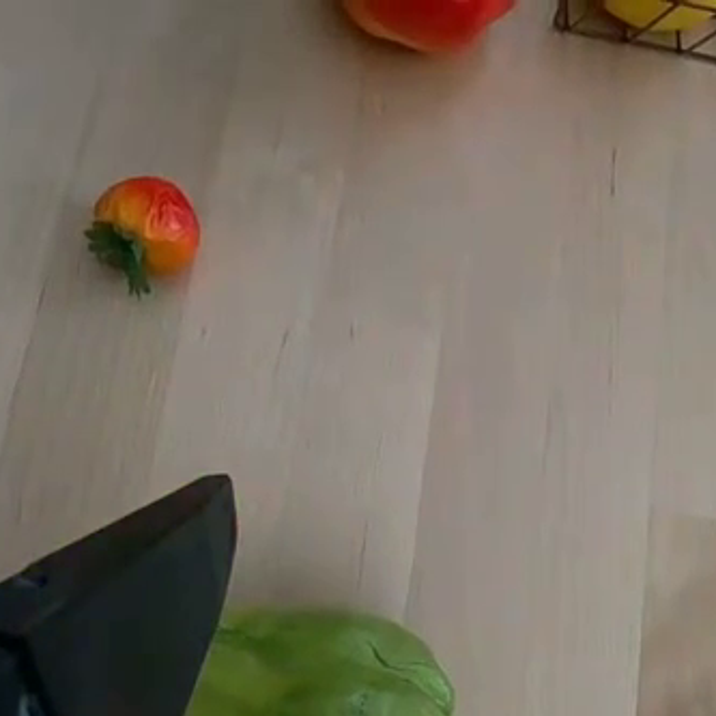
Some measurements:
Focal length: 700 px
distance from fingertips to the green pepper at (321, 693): 4.3 in
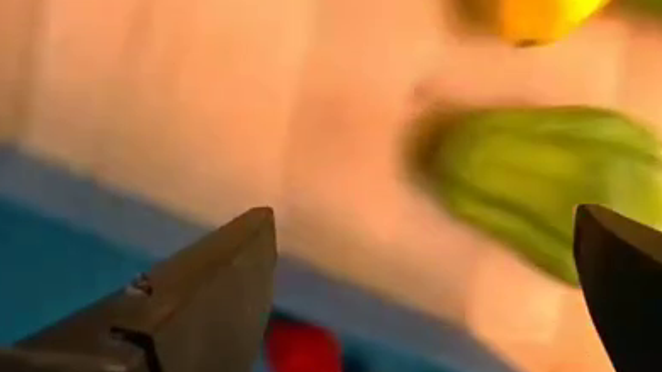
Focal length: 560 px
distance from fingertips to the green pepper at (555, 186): 4.2 in
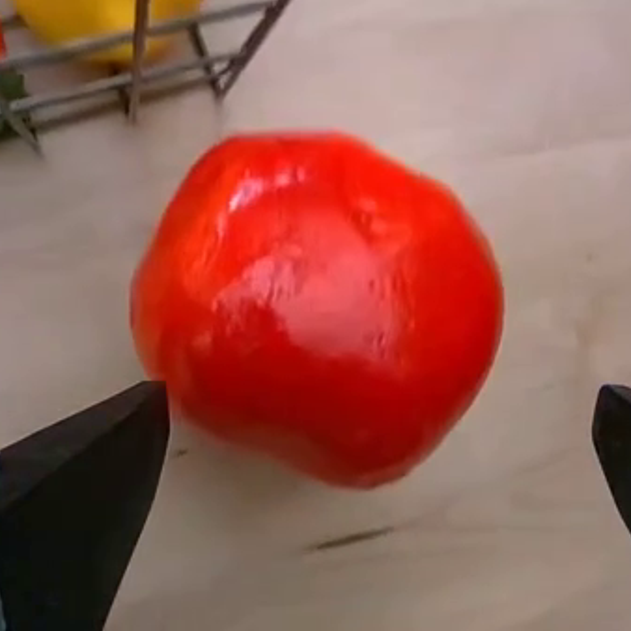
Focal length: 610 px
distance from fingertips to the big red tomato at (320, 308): 0.8 in
